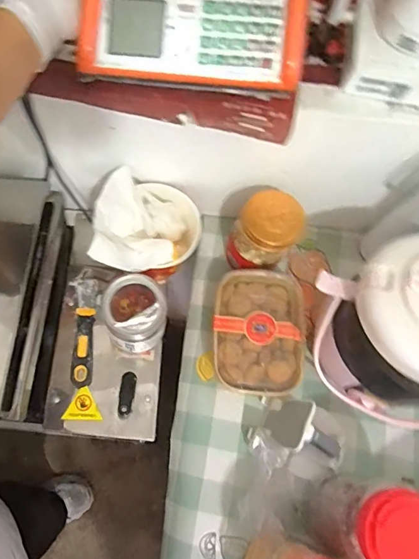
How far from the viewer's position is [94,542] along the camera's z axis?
43.85 inches

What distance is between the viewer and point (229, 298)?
640 mm

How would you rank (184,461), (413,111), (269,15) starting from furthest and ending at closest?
1. (184,461)
2. (413,111)
3. (269,15)

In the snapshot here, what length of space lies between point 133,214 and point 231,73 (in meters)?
0.234

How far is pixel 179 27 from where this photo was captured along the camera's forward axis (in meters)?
0.467

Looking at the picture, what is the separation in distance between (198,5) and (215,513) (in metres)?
0.601

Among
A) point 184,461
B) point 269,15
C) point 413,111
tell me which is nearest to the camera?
point 269,15

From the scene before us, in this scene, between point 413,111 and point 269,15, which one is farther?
point 413,111

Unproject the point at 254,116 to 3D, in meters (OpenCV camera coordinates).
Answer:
(0.044, -0.182, 0.506)

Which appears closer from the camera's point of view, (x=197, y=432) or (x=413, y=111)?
(x=413, y=111)

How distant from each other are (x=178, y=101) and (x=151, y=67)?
0.149 feet

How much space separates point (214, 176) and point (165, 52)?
8.89 inches

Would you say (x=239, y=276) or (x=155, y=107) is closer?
(x=155, y=107)

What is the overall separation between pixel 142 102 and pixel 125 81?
0.094ft

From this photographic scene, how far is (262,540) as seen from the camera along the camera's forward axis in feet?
1.828

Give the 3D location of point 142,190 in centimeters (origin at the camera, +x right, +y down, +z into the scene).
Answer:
(-9.9, -12.4, 61.3)

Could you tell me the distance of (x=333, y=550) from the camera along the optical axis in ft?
1.693

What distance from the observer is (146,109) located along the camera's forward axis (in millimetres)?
495

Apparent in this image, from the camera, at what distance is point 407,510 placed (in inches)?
17.89

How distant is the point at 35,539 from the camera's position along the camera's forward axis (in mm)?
972

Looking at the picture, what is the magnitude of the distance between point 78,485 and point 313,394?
0.784m

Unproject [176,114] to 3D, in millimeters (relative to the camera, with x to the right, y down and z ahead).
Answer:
(-43, -186, 500)

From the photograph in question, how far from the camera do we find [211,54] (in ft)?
1.570
